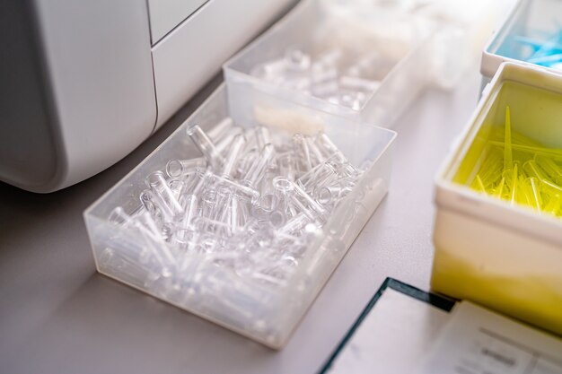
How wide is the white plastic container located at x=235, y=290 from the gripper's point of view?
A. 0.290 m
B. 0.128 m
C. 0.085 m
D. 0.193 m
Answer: B
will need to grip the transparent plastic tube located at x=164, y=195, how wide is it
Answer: 0.011 m.
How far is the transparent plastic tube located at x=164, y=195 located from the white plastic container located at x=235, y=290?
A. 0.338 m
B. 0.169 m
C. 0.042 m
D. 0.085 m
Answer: D
